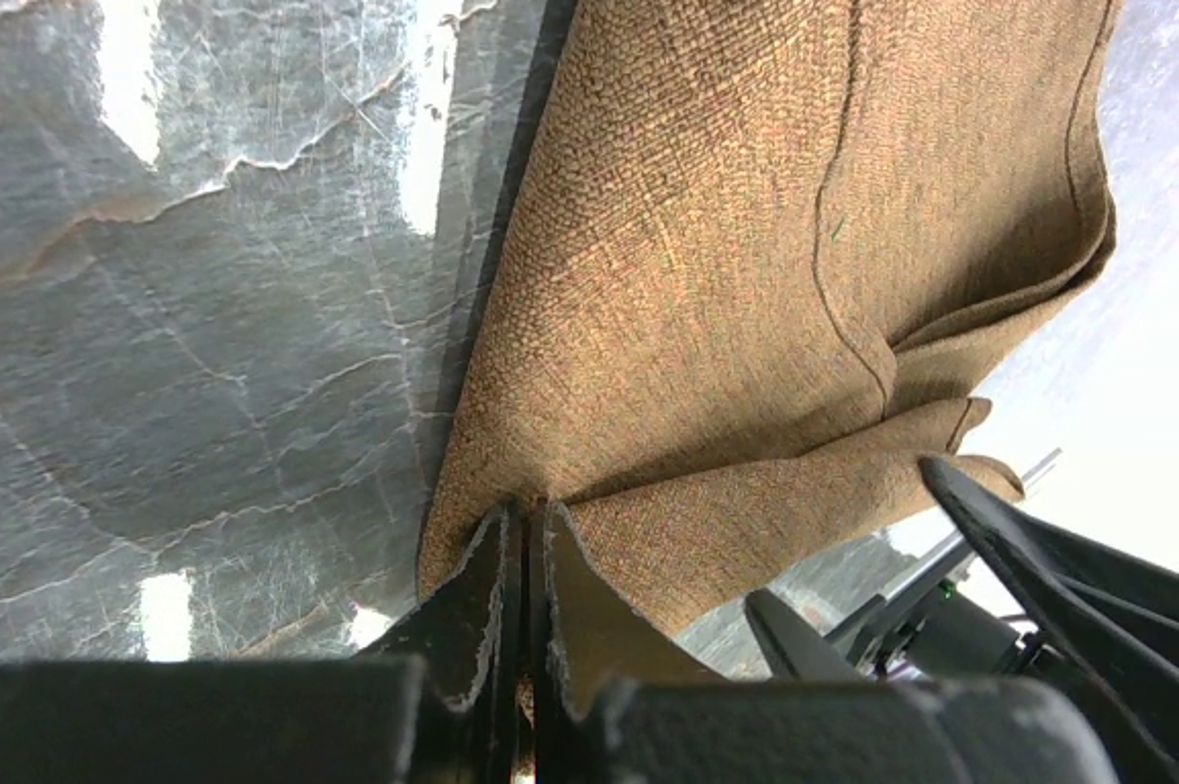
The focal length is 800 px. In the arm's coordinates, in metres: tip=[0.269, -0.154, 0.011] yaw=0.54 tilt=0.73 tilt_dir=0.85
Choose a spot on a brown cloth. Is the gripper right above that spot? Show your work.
Brown cloth: at (814, 188)
Spot straight below the gripper: (510, 506)
Error right in the image ≈ 0.077 m
Error up in the image ≈ 0.043 m
Image right, in the arm's axes = (cos(yaw), sin(yaw)) = (cos(0.54), sin(0.54)) = (0.858, 0.514)
Image up, in the arm's axes = (-sin(yaw), cos(yaw)) = (-0.514, 0.858)
Move = error right · image right + error up · image up = 0.077 · (0.858, 0.514) + 0.043 · (-0.514, 0.858) = (0.044, 0.076) m
Goal = tip + move = (0.269, -0.154) + (0.044, 0.076) = (0.313, -0.078) m
Distance to move = √(0.044² + 0.076²) = 0.088 m
Lined up (within 0.02 m)? 0.088 ≥ 0.02, so no
